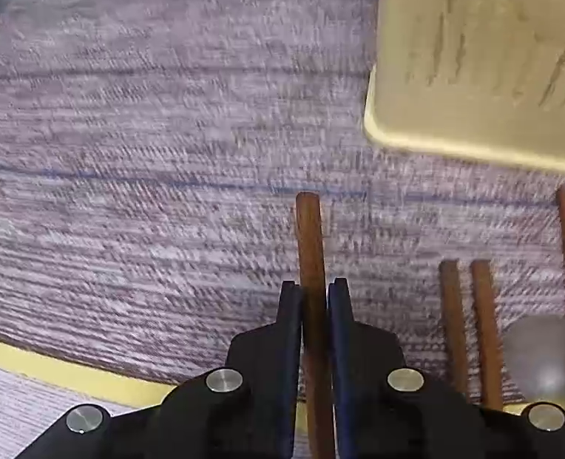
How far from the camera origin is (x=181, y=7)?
0.27 m

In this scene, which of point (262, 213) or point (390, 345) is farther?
point (262, 213)

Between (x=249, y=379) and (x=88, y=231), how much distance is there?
12.9 centimetres

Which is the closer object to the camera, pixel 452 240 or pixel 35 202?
pixel 452 240

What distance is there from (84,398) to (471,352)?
0.14 m

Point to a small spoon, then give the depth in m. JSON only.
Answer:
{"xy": [547, 359], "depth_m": 0.142}

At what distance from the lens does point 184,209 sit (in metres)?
0.19

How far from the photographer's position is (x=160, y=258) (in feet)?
0.58

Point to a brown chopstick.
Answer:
(312, 245)

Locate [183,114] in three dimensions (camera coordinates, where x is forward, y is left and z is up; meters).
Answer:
(0.218, 0.050, 0.057)

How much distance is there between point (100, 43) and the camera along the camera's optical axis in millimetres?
260

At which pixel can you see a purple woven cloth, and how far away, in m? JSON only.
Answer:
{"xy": [137, 97], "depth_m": 0.228}

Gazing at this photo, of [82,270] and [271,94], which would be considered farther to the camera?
[271,94]

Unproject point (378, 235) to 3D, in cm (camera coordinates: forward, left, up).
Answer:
(17.5, -3.7, -0.3)

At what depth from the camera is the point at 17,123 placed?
0.23 metres

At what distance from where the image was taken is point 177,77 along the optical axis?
23.4 centimetres

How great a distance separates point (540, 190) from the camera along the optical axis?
7.09 inches

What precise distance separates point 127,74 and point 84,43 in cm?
5.8

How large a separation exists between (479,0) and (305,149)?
100 millimetres

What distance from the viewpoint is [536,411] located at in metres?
0.07
